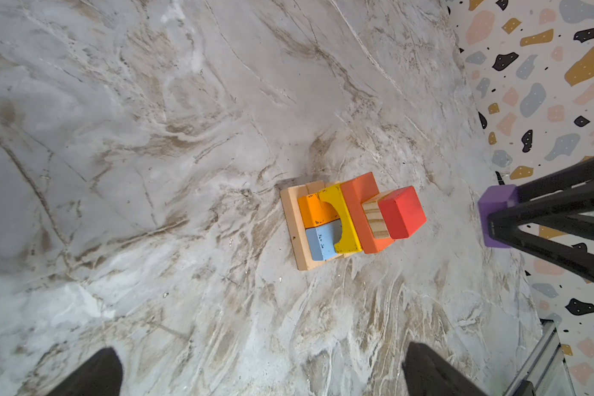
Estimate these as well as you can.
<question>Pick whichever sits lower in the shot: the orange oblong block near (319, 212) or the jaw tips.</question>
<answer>the jaw tips</answer>
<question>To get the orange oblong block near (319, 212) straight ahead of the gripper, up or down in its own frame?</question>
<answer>down</answer>
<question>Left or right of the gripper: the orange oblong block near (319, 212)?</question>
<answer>right</answer>
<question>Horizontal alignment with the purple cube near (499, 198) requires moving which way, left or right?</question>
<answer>right</answer>
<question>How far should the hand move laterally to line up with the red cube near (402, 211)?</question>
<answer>right 4.1 inches</answer>
